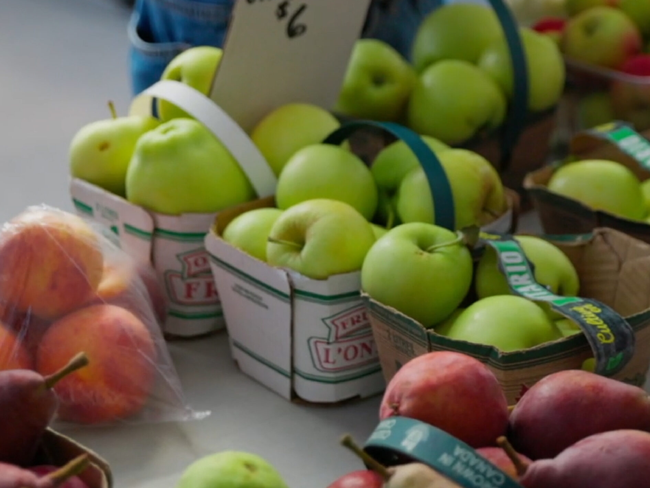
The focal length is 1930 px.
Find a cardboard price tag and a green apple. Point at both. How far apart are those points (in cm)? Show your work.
Cardboard price tag: pixel (293, 29), depth ≈ 143.7 cm
Green apple: pixel (185, 171), depth ≈ 133.4 cm
Offset in the image plane ≈ 11.9 cm
Depth offset = 143.7 - 133.4 = 10.3 cm
Total distance = √(offset in the image plane² + depth offset²) = √(11.9² + 10.3²) = 15.7 cm
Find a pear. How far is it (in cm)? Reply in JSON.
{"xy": [585, 410], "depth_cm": 108.2}
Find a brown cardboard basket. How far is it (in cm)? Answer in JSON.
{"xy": [599, 281], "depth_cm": 131.9}
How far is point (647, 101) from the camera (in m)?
1.64
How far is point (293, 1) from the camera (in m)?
1.42
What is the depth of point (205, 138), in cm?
135.3
